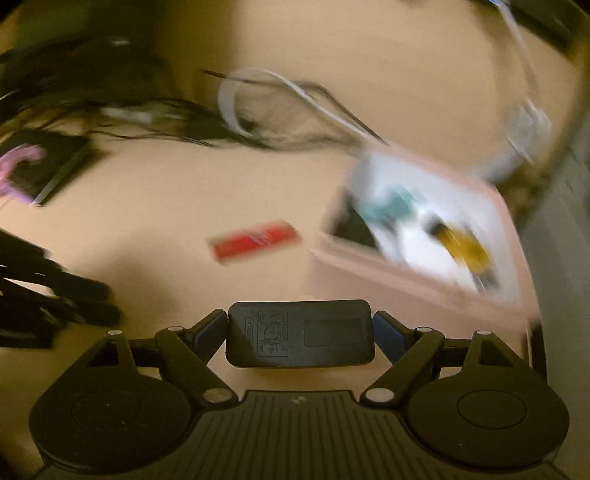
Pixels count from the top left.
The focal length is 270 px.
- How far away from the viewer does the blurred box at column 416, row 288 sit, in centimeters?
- It's about 18.1 centimeters away.
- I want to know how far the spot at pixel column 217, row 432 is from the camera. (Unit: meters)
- Around 0.044 meters.
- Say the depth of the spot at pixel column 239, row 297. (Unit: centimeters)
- Somewhere near 22.4 centimeters.
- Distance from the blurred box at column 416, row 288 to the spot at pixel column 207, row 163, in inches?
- They're about 12.0 inches apart.
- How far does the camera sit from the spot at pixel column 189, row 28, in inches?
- 13.3 inches or so.
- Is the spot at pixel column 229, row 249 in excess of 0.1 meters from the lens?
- yes
